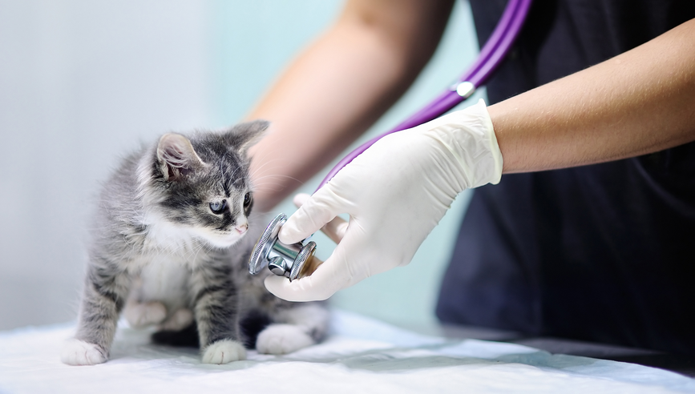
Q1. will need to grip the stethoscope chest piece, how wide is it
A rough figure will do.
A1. around 41 mm

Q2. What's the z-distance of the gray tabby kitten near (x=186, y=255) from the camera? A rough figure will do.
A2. around 480 mm

